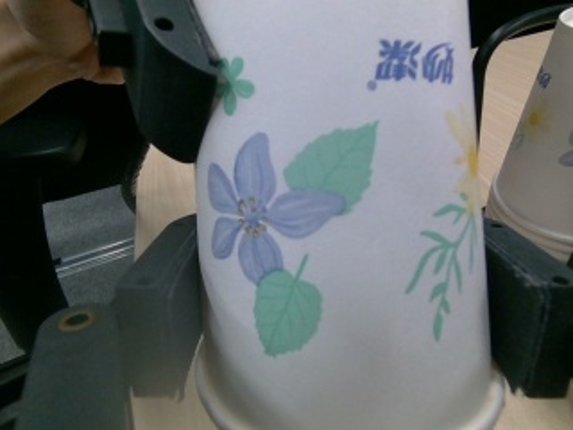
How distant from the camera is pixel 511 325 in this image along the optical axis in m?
0.075

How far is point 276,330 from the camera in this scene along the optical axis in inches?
2.63

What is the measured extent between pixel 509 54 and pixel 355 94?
0.541m

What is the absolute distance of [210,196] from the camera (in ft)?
0.225

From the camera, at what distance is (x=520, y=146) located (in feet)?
0.552

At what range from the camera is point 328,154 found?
0.061 meters

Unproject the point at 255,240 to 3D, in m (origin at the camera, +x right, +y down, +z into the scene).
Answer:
(-0.005, 0.004, 0.065)

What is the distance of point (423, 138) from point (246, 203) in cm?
3.1

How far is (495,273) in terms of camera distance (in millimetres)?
79

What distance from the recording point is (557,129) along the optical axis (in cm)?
14.8

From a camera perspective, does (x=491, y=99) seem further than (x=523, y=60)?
No

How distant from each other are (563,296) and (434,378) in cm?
2.7

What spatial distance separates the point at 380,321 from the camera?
0.213 ft

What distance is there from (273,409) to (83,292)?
1305 mm

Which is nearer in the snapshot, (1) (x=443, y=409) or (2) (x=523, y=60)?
(1) (x=443, y=409)

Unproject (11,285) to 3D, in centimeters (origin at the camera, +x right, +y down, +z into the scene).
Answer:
(-29.5, 7.6, 42.5)

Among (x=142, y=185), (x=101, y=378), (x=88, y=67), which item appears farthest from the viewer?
(x=142, y=185)
